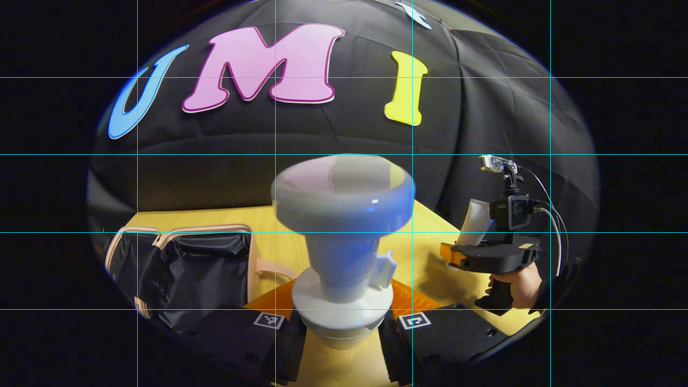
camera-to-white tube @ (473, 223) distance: 22.5 cm
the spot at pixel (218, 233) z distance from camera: 26.8 cm
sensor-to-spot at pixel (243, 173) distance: 38.5 cm
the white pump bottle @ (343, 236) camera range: 4.5 cm
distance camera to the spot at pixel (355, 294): 6.8 cm
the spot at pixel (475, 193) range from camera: 58.6 cm
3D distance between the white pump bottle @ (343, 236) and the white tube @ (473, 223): 28.6 cm
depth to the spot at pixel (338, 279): 6.1 cm
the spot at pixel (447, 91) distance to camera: 44.0 cm
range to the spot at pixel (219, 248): 25.6 cm
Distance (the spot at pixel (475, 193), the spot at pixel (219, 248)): 89.0 cm
